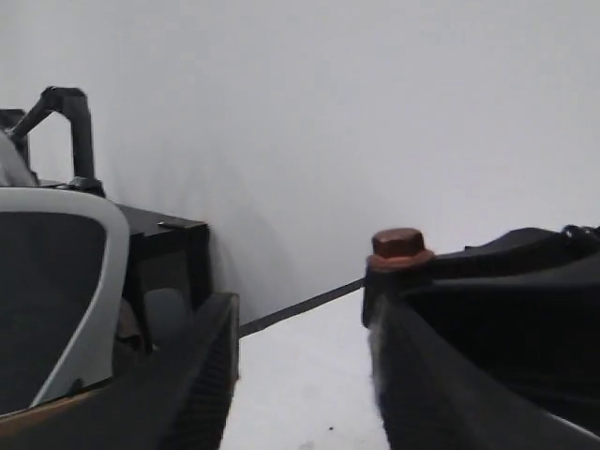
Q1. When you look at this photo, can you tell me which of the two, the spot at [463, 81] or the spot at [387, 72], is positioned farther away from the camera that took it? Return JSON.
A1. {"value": "spot at [387, 72]"}

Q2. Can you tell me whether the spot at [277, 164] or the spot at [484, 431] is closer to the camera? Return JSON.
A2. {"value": "spot at [484, 431]"}

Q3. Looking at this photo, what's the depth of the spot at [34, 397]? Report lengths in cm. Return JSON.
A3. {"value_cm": 68.7}

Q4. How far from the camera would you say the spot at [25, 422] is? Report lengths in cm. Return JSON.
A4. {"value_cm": 40.4}

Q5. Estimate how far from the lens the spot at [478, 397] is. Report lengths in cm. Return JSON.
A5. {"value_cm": 7.3}

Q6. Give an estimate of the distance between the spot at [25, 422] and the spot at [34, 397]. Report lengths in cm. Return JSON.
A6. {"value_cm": 33.6}

